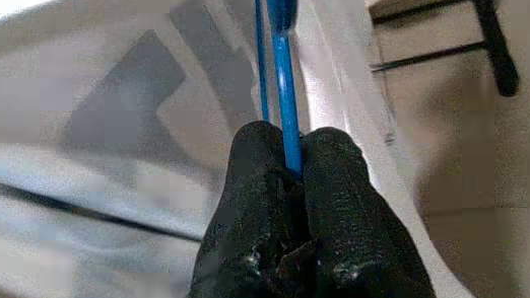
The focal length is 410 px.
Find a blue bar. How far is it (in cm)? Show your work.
Position in the image: (281, 40)
Edges: (280, 35), (295, 174)
Size in pixels = sqrt((295 - 280)**2 + (174 - 35)**2) = 140 px
Real size ~ 2.9 cm
Distance from the camera = focal length * real size / size in pixels = 410 * 2.9 / 140 = 8.5 cm
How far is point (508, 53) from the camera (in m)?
0.882
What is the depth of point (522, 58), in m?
0.881
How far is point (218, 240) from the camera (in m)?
0.064
